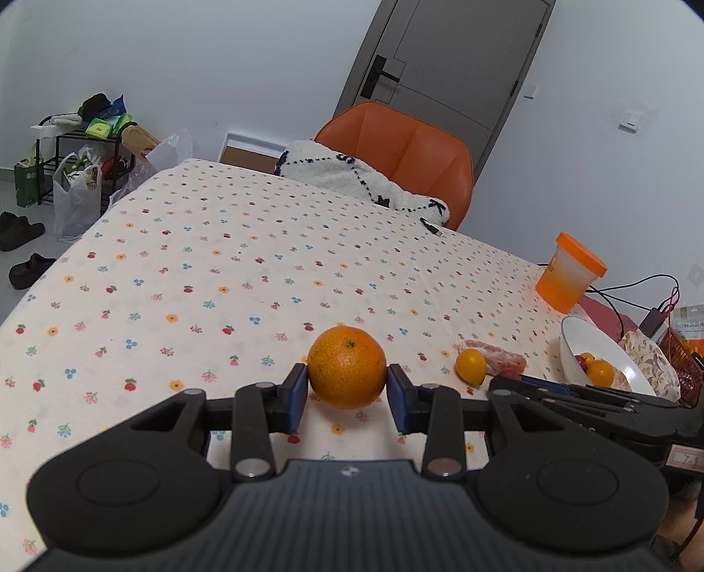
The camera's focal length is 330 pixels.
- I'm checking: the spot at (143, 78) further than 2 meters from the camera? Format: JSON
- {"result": false}
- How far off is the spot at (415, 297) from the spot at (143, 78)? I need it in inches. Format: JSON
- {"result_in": 70.2}
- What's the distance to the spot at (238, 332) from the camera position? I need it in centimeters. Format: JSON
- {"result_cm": 19.9}
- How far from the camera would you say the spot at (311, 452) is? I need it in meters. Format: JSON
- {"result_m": 0.151}
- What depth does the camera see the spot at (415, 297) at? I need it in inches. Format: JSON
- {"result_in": 12.3}
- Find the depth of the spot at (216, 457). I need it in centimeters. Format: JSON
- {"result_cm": 12.8}
